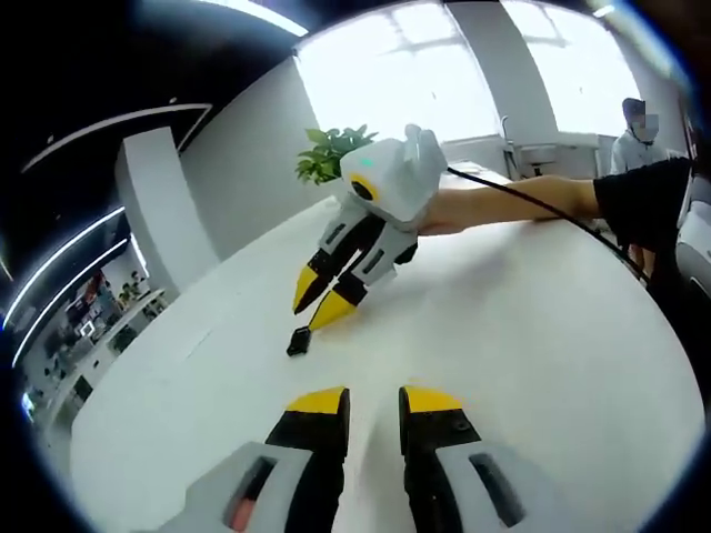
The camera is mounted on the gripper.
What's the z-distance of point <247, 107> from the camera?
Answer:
Approx. 1.851 m
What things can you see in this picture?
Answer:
I can see a white table, two grippers with yellow tips, a small black object, a green plant, windows and some people.
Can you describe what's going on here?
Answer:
In a bright office-like room, someone's arm reaches over a white table with a hand-held gripper whose yellow tips are at a small black object. The jaws of another gripper, also with yellow tips, reach in from the bottom of the view. Behind the table there are large bright windows, a plant, a seated person and more desks.
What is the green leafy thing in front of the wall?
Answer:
It is a plant with green leaves.
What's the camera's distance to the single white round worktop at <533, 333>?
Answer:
Approx. 0.136 m
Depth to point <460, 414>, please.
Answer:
Approx. 0.076 m
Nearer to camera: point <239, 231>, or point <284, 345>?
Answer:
Point <284, 345>
